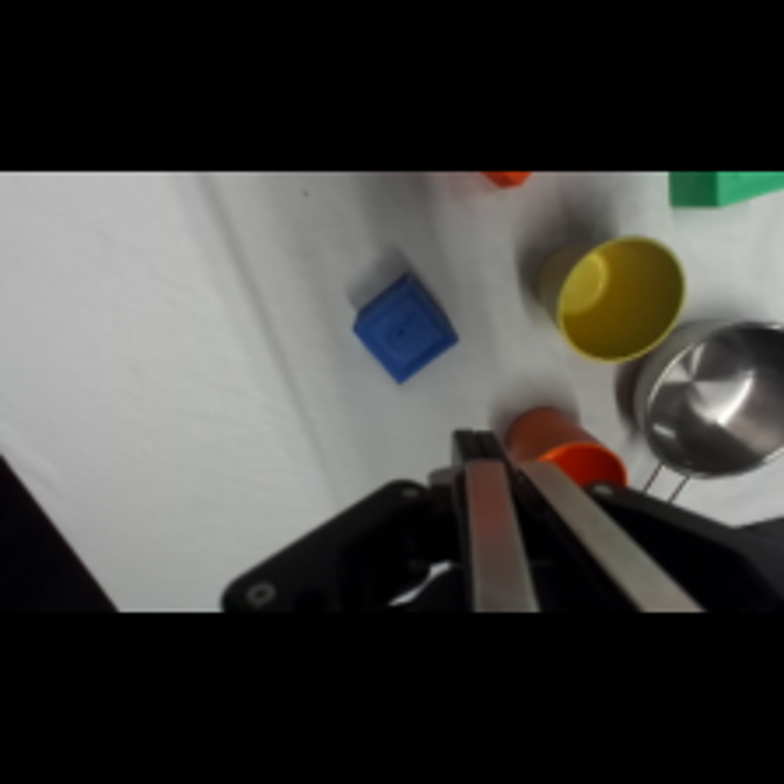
(1) Rotate this picture by 180°. Which side is the blue cube @ (x=404, y=327) on relative to the yellow cup, right or left?
Solution: Right.
(2) To slide the yellow cup away from the centre of the photo, which side of it should I push, right or left?
Solution: Left.
